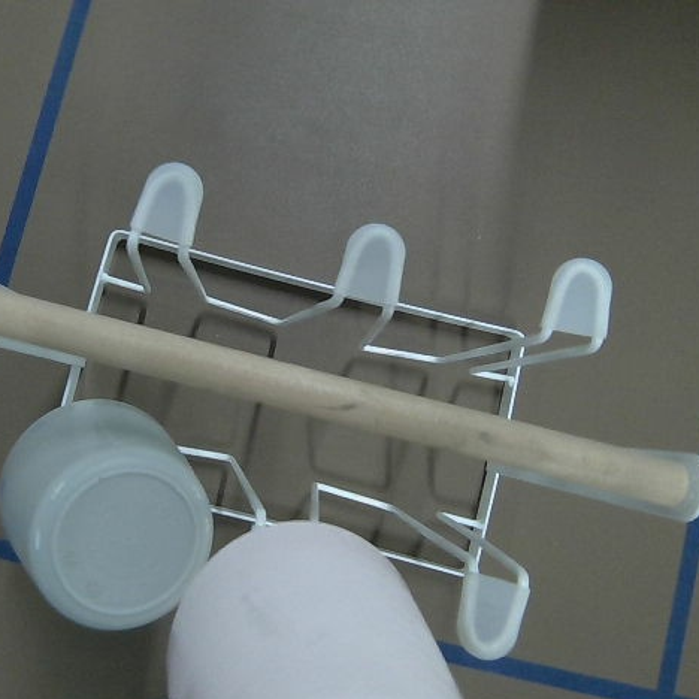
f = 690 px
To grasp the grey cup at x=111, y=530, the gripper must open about 0.057 m.
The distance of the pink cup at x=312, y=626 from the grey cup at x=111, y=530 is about 0.090 m.
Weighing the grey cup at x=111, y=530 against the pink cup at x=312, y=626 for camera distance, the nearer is the pink cup.
